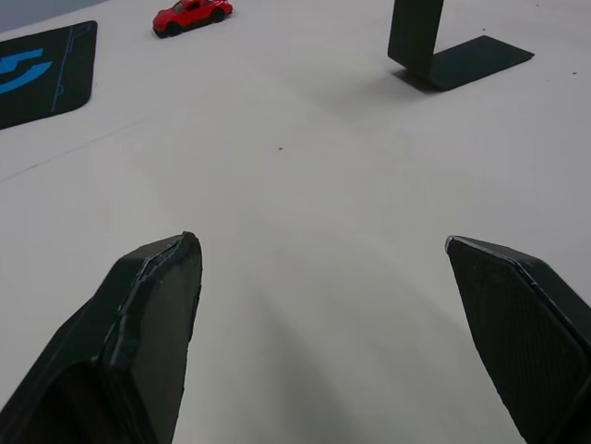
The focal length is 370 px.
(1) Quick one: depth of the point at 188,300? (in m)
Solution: 0.083
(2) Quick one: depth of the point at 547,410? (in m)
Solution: 0.061
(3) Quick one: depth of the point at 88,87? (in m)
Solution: 0.373
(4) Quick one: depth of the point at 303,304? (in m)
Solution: 0.171
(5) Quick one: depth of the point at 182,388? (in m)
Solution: 0.076
